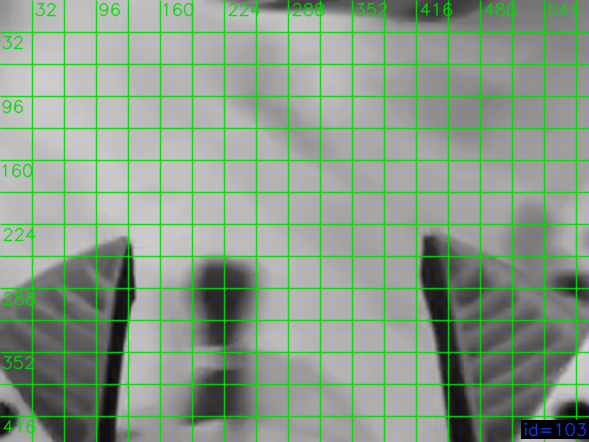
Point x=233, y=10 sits 0.463 m from the camera.
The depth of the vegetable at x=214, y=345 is 0.457 m.
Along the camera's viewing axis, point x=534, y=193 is 0.312 m out.
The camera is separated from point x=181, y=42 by 0.507 m.
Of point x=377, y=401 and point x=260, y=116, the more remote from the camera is point x=260, y=116.
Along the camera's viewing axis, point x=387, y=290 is 0.373 m out.
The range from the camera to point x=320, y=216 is 0.407 m.
